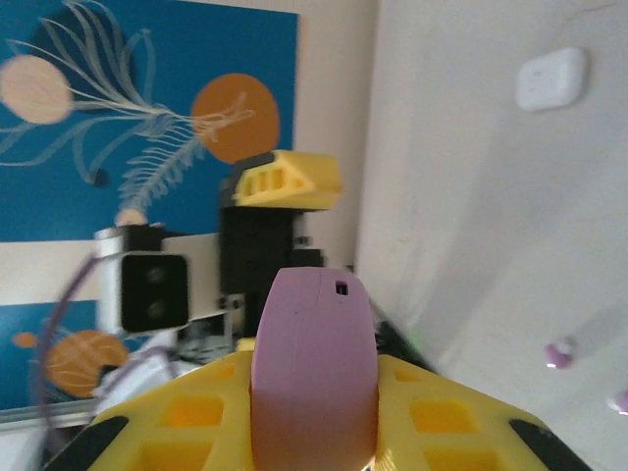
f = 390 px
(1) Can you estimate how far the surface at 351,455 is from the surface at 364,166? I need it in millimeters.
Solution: 698 mm
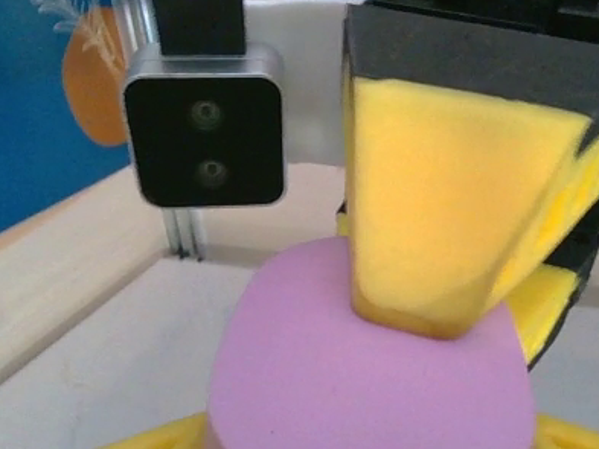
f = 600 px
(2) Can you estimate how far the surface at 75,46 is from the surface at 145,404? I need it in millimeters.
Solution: 403 mm
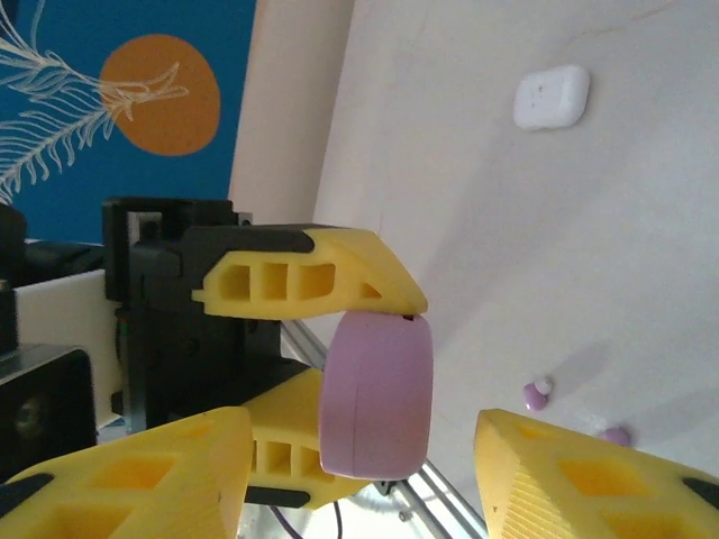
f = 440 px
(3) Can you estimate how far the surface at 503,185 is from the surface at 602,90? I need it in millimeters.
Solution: 105 mm
